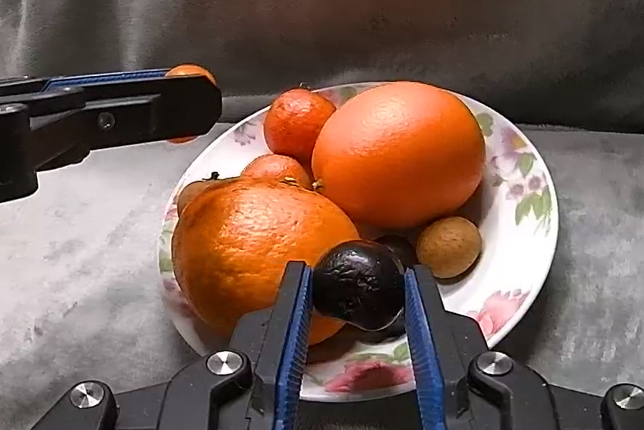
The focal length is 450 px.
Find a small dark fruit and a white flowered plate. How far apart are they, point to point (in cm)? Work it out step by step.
Small dark fruit: pixel (359, 286), depth: about 11.6 cm
White flowered plate: pixel (527, 204), depth: about 18.2 cm
Difference in the image plane: about 7.3 cm
Depth difference = 18.2 - 11.6 = 6.6 cm
Straight-line distance = sqrt(difference in the image plane^2 + depth difference^2) = sqrt(7.3^2 + 6.6^2) = 9.8 cm
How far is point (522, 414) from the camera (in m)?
0.063
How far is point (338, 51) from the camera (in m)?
0.265
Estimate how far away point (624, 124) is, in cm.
23.8
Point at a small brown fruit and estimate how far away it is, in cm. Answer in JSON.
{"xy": [447, 246], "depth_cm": 17.6}
